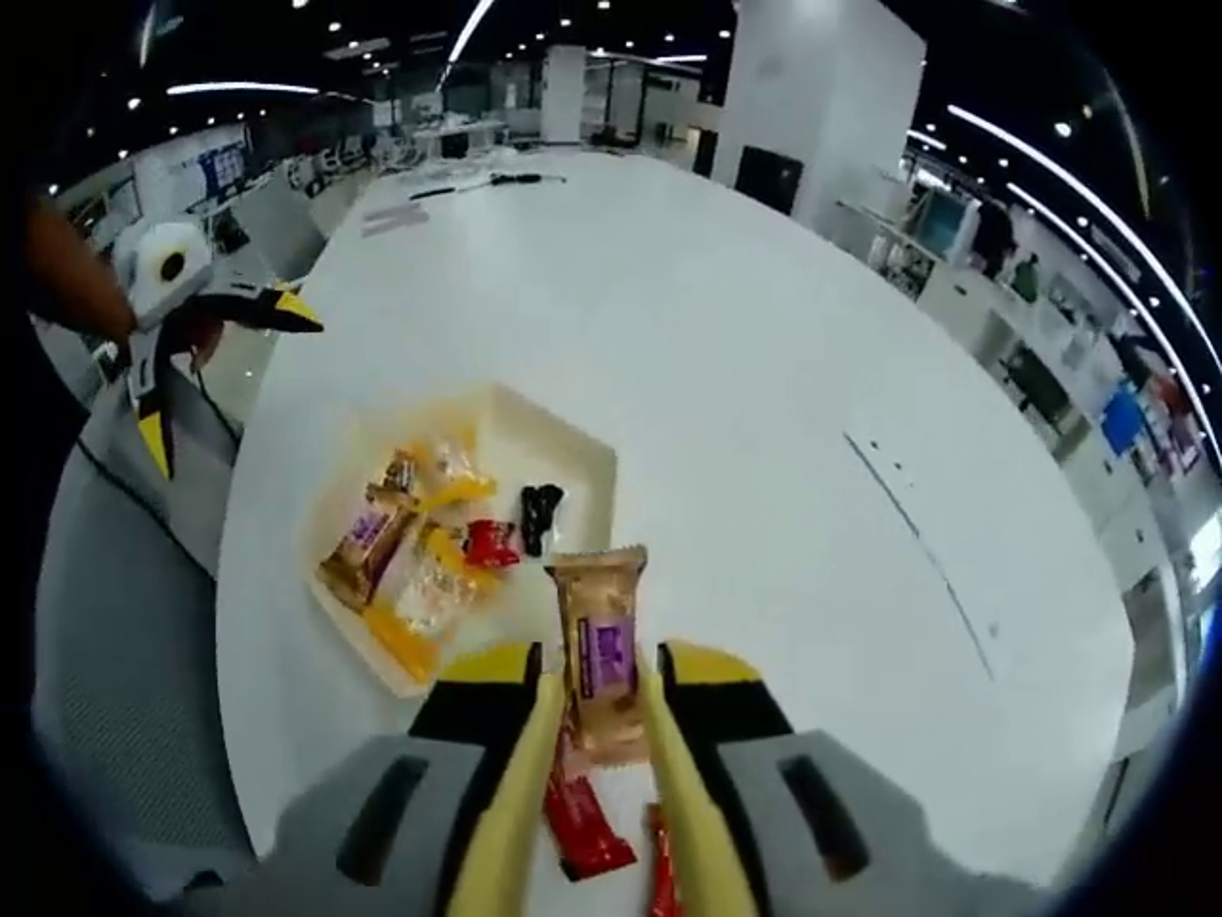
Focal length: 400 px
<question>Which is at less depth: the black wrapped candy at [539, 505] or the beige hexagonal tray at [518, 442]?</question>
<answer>Of the black wrapped candy at [539, 505] and the beige hexagonal tray at [518, 442], nearest the camera position is the black wrapped candy.</answer>
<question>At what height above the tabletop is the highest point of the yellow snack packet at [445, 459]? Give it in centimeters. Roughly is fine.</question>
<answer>Measured up from the tabletop, the highest point of the yellow snack packet at [445, 459] is at 3cm.</answer>
